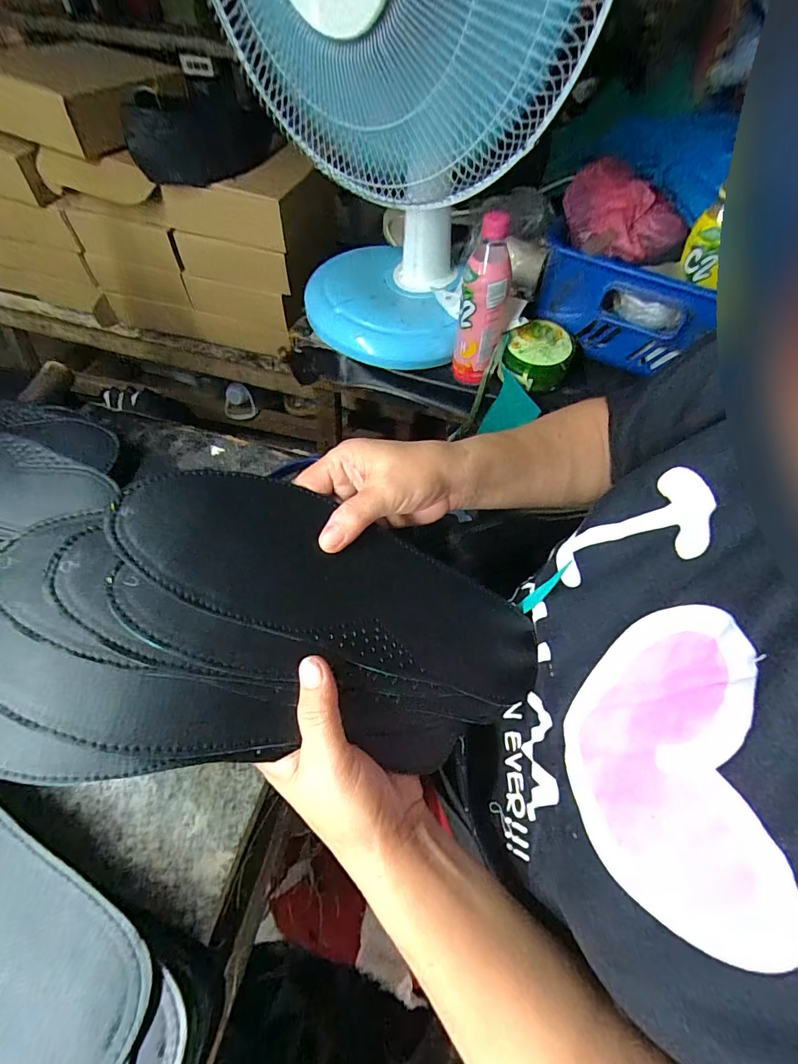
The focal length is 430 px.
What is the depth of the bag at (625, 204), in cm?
56.4
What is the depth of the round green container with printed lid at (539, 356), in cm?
62.7
